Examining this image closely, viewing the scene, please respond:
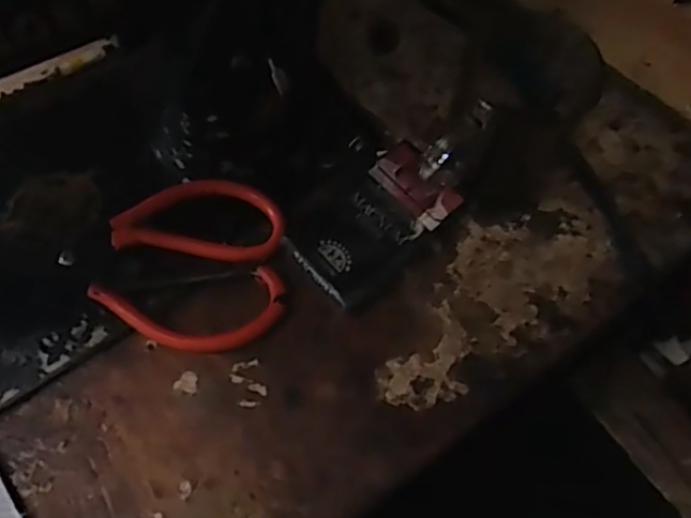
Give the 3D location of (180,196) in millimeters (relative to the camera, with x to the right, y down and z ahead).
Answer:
(-96, -37, 387)

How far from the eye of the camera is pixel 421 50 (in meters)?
0.439

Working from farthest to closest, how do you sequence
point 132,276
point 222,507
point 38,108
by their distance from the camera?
point 38,108
point 132,276
point 222,507

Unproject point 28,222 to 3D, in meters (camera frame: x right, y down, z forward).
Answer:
(-0.184, -0.021, 0.384)

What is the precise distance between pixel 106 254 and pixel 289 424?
0.140 metres

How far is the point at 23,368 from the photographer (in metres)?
0.351

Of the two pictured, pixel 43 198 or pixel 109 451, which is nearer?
pixel 109 451

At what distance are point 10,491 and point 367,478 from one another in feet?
0.573

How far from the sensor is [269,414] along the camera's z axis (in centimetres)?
34.2

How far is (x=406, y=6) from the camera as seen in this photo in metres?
0.451

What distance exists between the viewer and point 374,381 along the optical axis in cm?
34.9

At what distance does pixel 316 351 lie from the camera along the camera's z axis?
355 mm

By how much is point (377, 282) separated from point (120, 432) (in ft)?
0.510

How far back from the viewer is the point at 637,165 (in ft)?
1.322

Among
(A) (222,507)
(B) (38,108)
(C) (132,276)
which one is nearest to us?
(A) (222,507)

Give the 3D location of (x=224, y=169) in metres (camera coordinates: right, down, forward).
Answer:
(-0.071, -0.053, 0.389)

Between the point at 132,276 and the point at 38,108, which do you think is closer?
the point at 132,276

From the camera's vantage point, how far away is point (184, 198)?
38.7 cm

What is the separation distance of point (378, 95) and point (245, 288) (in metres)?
0.154

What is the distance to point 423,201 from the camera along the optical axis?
1.227 feet

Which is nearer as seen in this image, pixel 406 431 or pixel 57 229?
pixel 406 431

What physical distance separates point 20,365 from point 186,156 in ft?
0.476

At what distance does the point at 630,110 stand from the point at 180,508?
34.9cm
